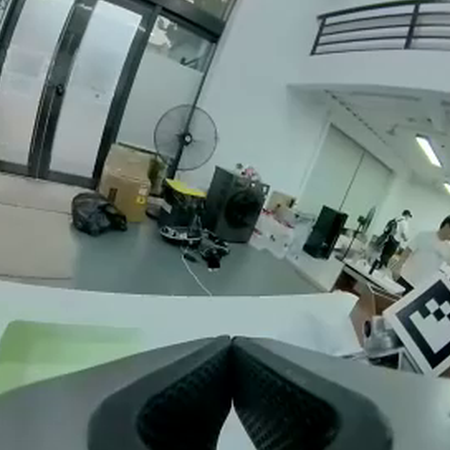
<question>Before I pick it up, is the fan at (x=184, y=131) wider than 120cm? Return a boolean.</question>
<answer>False</answer>
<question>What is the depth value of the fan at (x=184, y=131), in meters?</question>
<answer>2.909m</answer>
